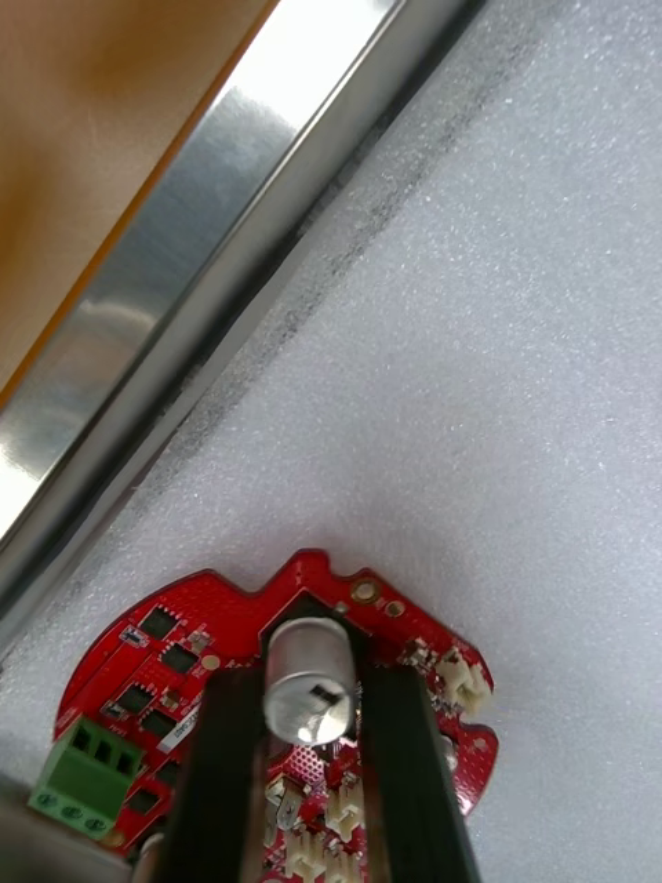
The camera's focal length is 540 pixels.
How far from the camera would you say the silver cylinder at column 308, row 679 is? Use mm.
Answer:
approx. 89 mm
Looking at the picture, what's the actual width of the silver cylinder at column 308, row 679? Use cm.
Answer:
approx. 1.6 cm
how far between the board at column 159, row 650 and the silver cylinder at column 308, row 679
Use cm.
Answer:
approx. 3.5 cm
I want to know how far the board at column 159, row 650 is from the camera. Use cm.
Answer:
approx. 10.8 cm
